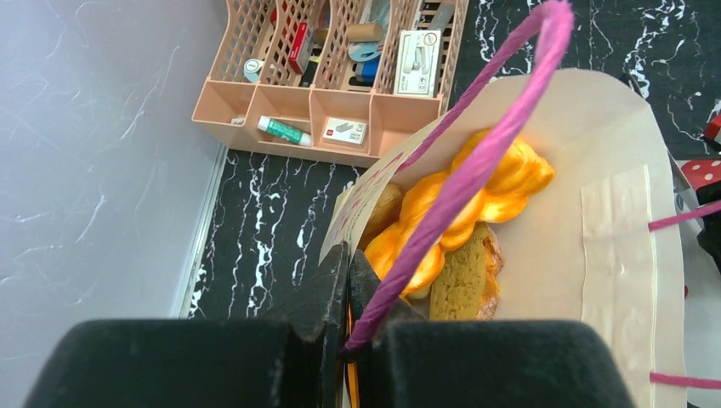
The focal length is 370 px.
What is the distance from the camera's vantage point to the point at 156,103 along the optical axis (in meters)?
0.486

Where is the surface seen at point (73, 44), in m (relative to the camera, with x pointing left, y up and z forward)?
(0.291, 0.169, 0.376)

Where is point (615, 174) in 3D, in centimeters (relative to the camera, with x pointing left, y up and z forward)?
(-15.4, 1.9, 21.3)

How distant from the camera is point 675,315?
19.2 cm

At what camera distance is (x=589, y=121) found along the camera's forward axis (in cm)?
21.7

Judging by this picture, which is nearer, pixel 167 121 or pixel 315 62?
pixel 167 121

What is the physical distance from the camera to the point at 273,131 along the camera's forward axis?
492 mm

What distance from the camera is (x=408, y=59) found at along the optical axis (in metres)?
0.480

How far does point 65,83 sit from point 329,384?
1.486ft

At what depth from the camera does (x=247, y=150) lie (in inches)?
22.26

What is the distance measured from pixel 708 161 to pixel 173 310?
2.280ft

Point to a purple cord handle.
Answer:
(477, 167)

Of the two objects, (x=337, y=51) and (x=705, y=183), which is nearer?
(x=705, y=183)

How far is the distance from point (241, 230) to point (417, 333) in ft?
1.719

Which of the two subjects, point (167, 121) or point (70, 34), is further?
point (167, 121)

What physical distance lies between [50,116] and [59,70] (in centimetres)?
4.9

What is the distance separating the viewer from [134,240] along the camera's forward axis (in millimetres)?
475

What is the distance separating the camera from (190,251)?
0.545 m
